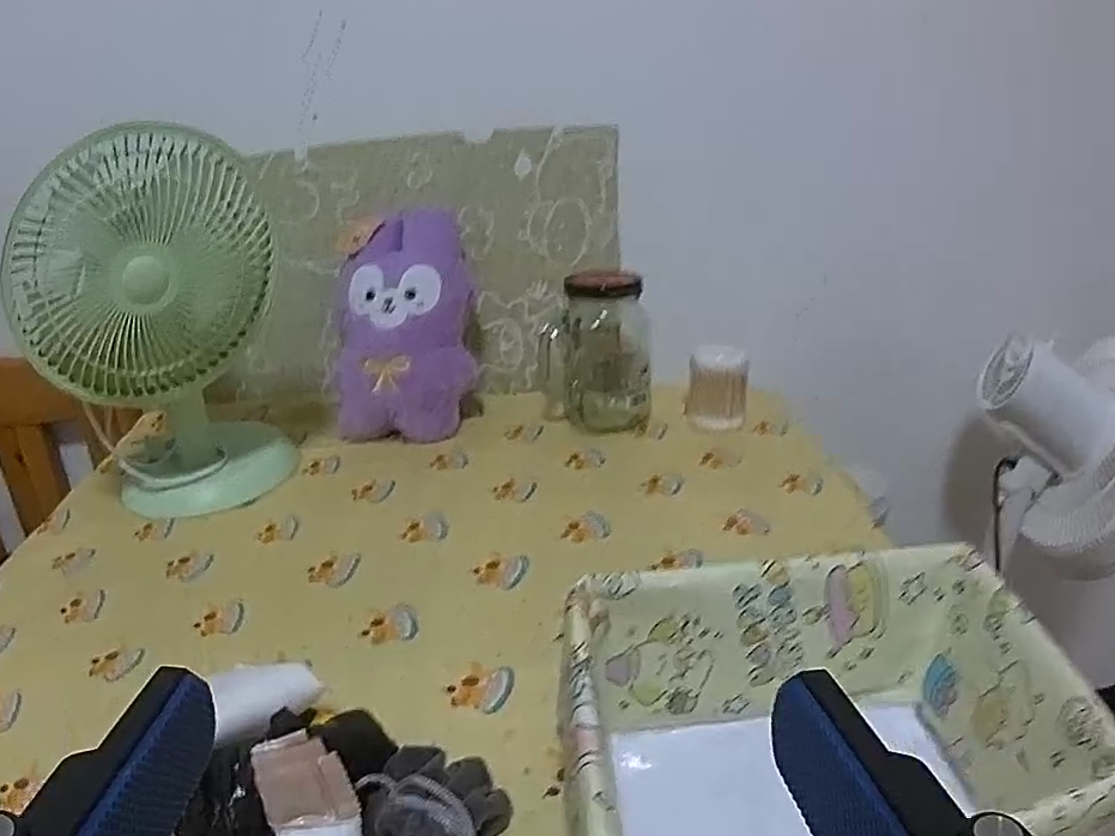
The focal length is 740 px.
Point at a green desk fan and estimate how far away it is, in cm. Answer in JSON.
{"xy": [140, 256], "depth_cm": 45.8}
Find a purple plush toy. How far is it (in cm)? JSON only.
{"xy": [407, 370], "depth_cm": 67.0}
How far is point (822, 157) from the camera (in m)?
0.67
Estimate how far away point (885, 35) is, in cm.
60.2
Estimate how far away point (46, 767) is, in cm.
33.5
